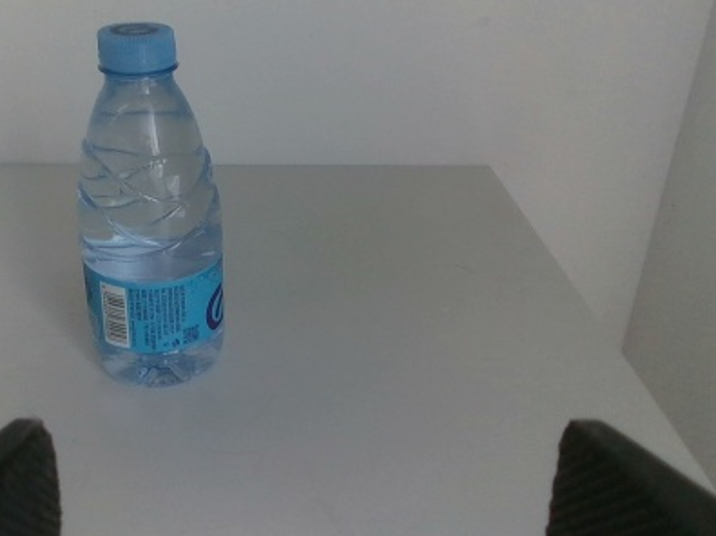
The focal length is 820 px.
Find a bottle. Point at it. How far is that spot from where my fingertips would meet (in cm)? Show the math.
Where the fingertips would meet: pixel (312, 472), depth ≈ 11.9 cm
Bottle: pixel (147, 192), depth ≈ 35.2 cm
Forward = object depth - fingertip depth = 35.2 - 11.9 = 23.3 cm
Right of the fingertips ≈ -5.8 cm
Down from the fingertips ≈ -5.8 cm
Distance = √(forward² + right² + down²) = √(23.3² + (-5.8)² + (-5.8)²) = 24.7 cm
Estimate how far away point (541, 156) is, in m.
0.68
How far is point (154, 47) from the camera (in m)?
0.34
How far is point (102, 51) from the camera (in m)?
0.34
